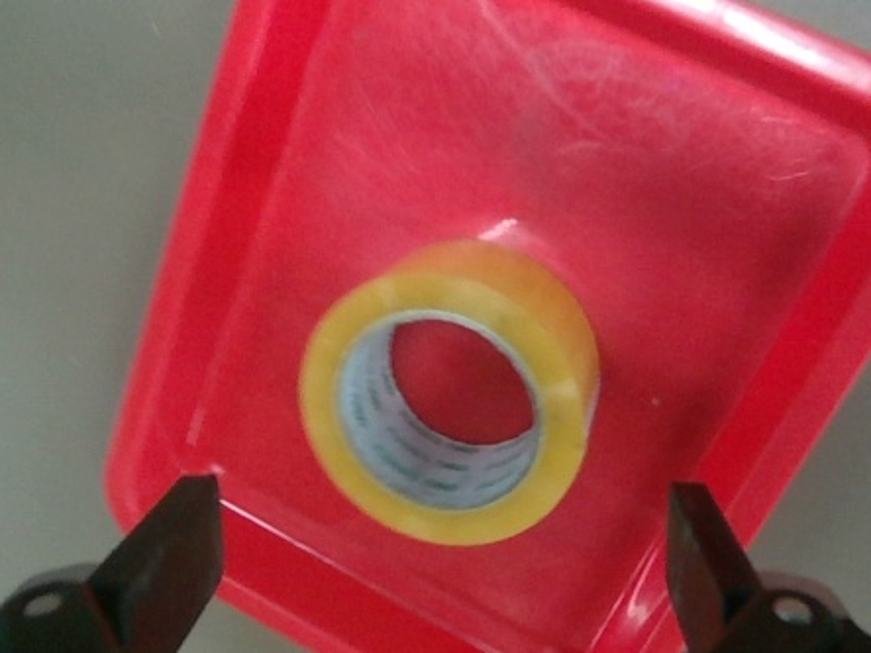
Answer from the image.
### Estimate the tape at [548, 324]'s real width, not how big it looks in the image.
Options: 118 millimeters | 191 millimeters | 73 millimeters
118 millimeters

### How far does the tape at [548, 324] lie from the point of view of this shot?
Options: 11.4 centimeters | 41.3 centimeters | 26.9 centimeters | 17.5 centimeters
26.9 centimeters

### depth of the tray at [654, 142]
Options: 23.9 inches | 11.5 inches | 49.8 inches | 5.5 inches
11.5 inches

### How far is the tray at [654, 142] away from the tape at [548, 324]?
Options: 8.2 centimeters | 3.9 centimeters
8.2 centimeters

